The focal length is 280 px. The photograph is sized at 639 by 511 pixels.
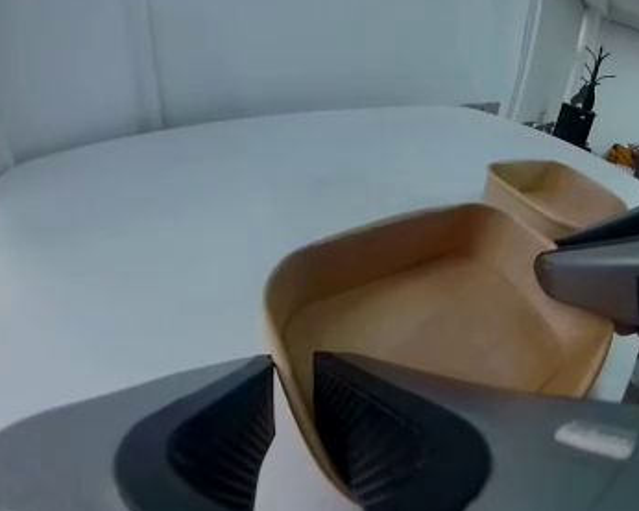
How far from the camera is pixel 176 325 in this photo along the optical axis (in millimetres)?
165

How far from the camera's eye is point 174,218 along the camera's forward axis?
9.46 inches

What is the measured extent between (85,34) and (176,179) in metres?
0.336

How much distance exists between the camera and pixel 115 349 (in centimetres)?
14.4

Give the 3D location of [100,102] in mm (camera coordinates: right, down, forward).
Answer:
(-379, -263, 354)

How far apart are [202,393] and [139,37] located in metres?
0.551

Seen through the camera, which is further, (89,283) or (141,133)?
(141,133)

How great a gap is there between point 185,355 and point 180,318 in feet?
0.091

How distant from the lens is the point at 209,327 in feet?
0.552

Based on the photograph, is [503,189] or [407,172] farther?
[407,172]

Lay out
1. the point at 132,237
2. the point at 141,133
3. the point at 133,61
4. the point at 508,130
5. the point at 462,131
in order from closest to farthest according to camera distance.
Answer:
1. the point at 132,237
2. the point at 133,61
3. the point at 141,133
4. the point at 462,131
5. the point at 508,130

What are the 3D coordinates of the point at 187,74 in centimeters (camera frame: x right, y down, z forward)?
(-24.1, -33.6, 41.7)

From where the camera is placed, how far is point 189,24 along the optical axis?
1.194ft

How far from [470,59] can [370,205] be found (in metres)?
1.118

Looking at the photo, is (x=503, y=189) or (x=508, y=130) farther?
(x=508, y=130)

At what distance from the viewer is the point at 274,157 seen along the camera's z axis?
356 mm

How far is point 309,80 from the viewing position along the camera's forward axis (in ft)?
1.877

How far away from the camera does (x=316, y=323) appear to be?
0.488 feet

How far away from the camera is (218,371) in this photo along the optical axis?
0.303 feet

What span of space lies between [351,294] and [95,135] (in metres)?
0.532

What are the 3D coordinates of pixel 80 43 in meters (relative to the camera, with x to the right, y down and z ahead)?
(-0.382, -0.340, 0.277)

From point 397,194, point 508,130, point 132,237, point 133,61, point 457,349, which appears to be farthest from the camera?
point 508,130

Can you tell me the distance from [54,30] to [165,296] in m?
0.490
